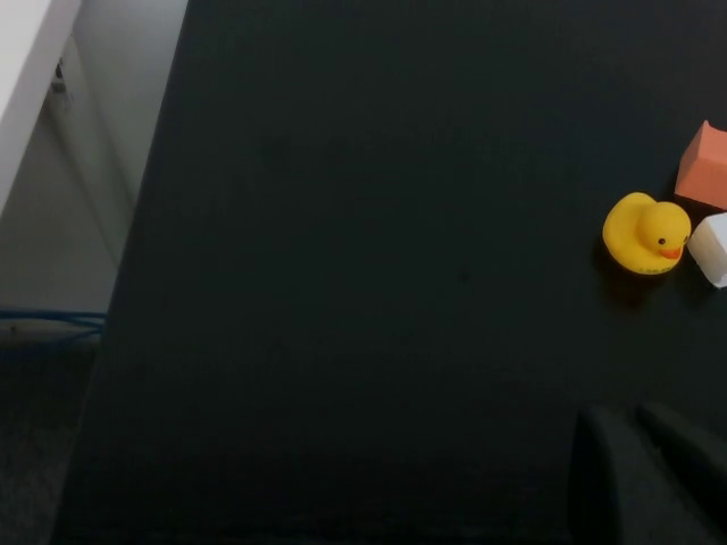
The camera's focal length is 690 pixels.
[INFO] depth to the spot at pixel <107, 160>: 93 cm
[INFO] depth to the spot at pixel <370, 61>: 57 cm
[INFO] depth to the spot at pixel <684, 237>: 45 cm
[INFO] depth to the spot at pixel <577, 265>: 46 cm
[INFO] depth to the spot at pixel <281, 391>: 40 cm
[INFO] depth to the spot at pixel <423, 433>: 39 cm
